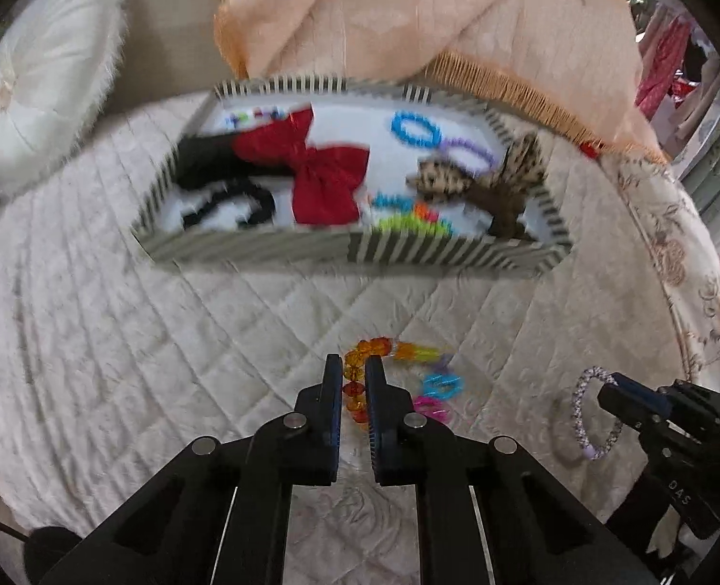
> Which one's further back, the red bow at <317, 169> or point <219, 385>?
The red bow at <317, 169>
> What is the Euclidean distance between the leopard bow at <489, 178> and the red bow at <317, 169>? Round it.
6 in
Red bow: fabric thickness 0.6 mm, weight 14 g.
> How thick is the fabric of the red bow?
The red bow's fabric is 0.6 mm thick.
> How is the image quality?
The picture is somewhat soft and grainy, with dull indoor light.
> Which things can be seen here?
Bead bracelets, bows, striped box, quilt, cushion, fringed cloth, black grippers
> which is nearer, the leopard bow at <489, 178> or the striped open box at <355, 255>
The striped open box
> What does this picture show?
Black robot grippers are over a pale quilted surface with bead bracelets on it, in front of a striped open box holding bows and more bracelets.
